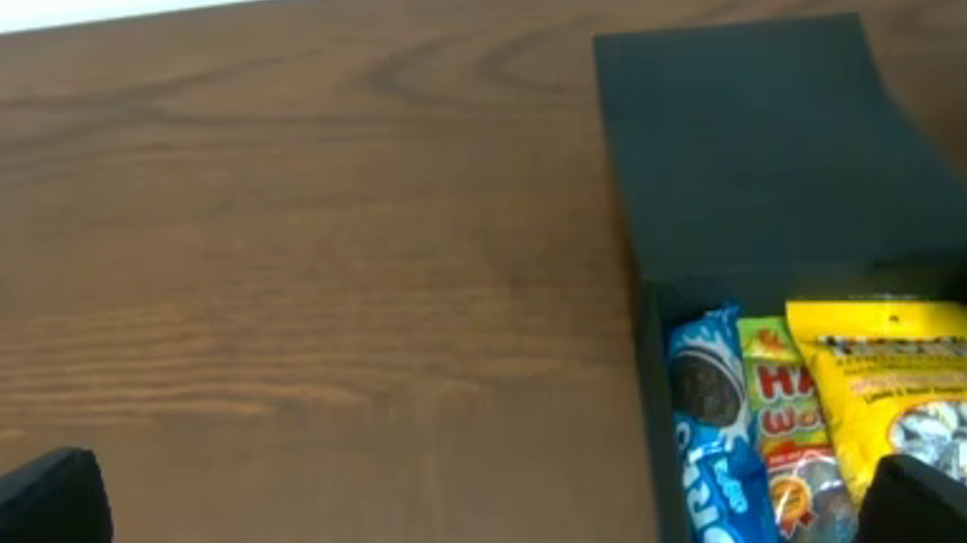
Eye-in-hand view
would sliding the gripper to the right take it further from the box located at [799, 200]?
Answer:
no
Which way sideways should the yellow candy bag located at [910, 392] move so that it sits halfway across the photo horizontally?
Answer:
left
If we drive the gripper forward 230mm, do the fingertips go past the point where they'd be even with the box located at [799, 200]?
Answer:
no
